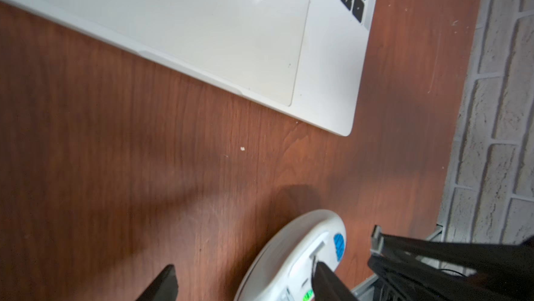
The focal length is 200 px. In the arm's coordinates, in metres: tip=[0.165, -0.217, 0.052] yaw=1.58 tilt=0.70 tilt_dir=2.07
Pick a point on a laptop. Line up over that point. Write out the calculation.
Laptop: at (266, 33)
Spot straight below the gripper: (208, 231)
Offset right in the image ≈ 0.038 m
Offset up in the image ≈ 0.114 m
Image right, in the arm's axes = (cos(yaw), sin(yaw)) = (cos(1.58), sin(1.58)) = (-0.009, 1.000)
Image up, in the arm's axes = (-sin(yaw), cos(yaw)) = (-1.000, -0.009)
Move = offset right × image right + offset up × image up = 0.038 × (-0.009, 1.000) + 0.114 × (-1.000, -0.009) = (-0.114, 0.037) m
Target = tip + move = (0.165, -0.217) + (-0.114, 0.037) = (0.051, -0.180) m
Distance to move = √((-0.114)² + 0.037²) = 0.120 m
Lined up to begin with (within 0.02 m)? 0.120 ≥ 0.02, so no
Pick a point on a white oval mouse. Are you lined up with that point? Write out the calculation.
White oval mouse: at (274, 294)
Spot straight below the gripper: (208, 231)
Offset right in the image ≈ 0.030 m
Offset up in the image ≈ -0.037 m
Image right, in the arm's axes = (cos(yaw), sin(yaw)) = (cos(1.58), sin(1.58)) = (-0.009, 1.000)
Image up, in the arm's axes = (-sin(yaw), cos(yaw)) = (-1.000, -0.009)
Move = offset right × image right + offset up × image up = 0.030 × (-0.009, 1.000) + (-0.037) × (-1.000, -0.009) = (0.037, 0.030) m
Target = tip + move = (0.165, -0.217) + (0.037, 0.030) = (0.202, -0.187) m
Distance to move = √(0.037² + 0.030²) = 0.048 m
Lined up (within 0.02 m)? 0.048 ≥ 0.02, so no
